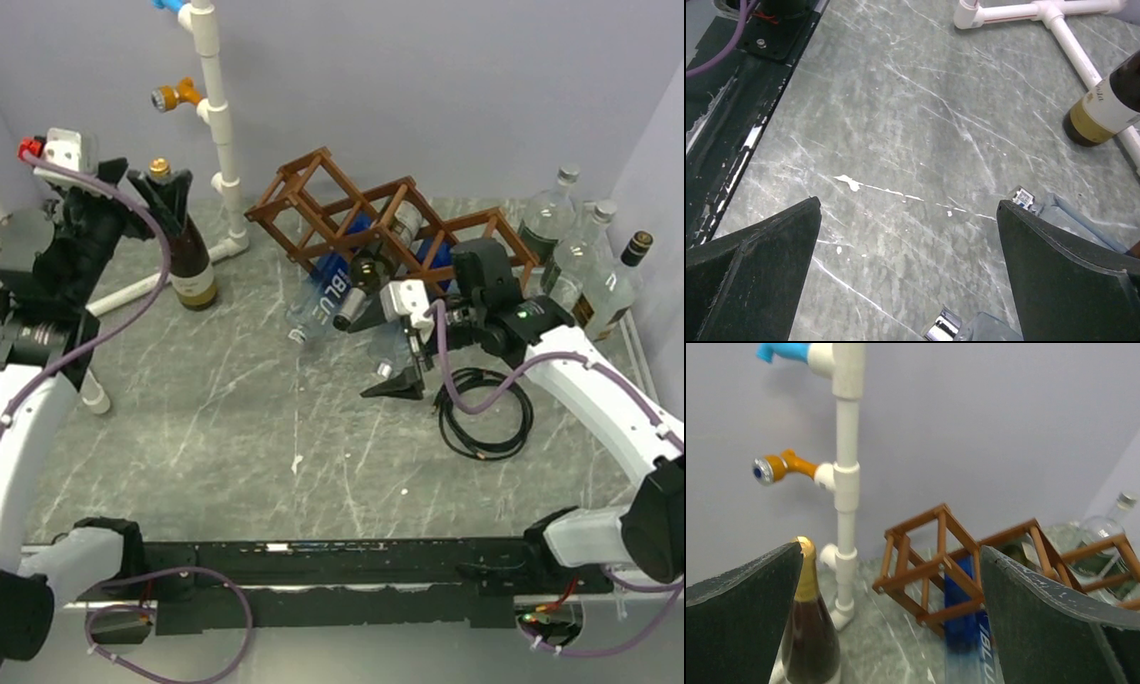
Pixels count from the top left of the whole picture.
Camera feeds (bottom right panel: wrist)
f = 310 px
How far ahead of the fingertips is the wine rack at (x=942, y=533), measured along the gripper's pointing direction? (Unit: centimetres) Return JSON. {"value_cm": 19.0}
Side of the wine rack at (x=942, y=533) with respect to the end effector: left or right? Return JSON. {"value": "right"}
